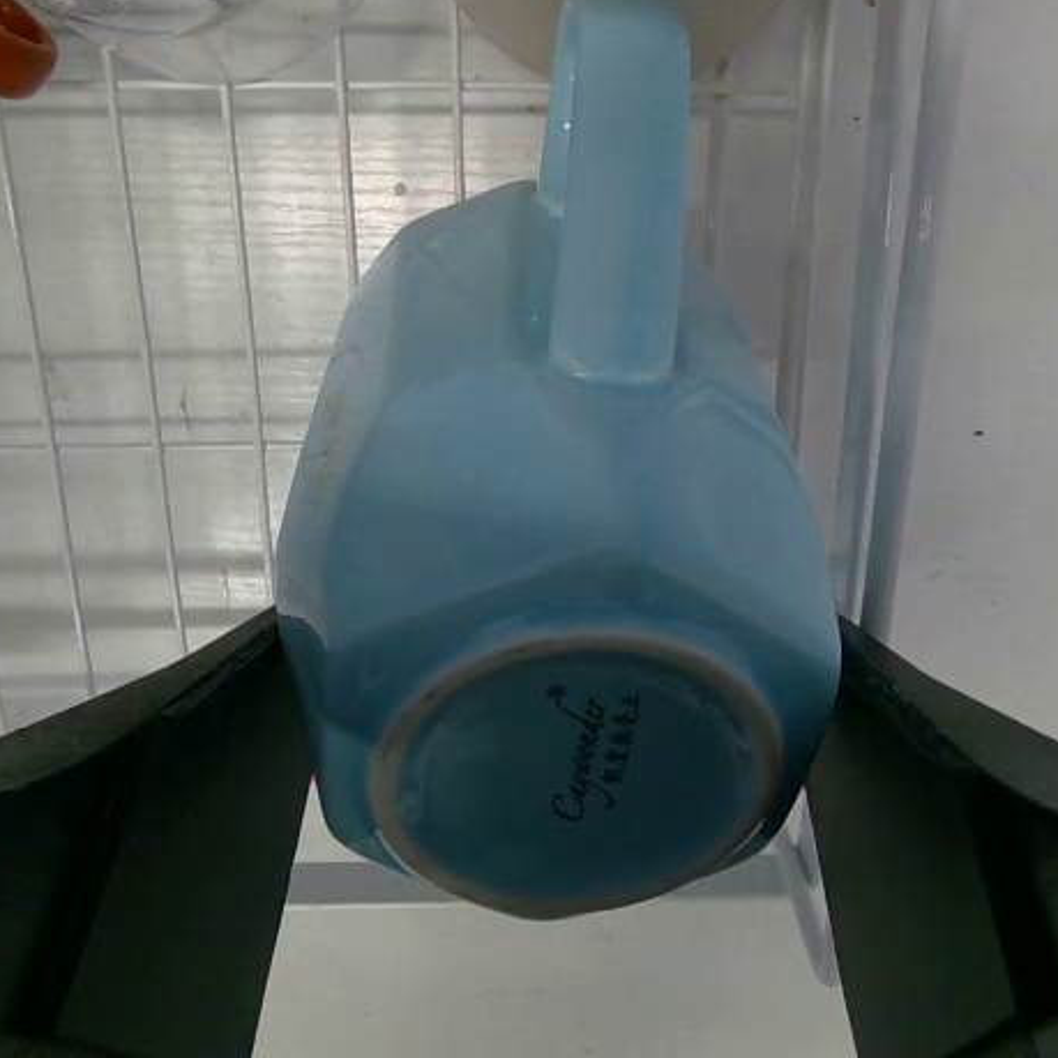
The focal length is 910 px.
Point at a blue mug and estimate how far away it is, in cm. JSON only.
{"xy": [554, 598], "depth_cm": 9.4}
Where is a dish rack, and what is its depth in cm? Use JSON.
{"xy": [114, 261], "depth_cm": 25.6}
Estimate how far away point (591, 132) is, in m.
0.11
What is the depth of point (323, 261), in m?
0.26
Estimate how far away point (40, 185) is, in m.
0.25
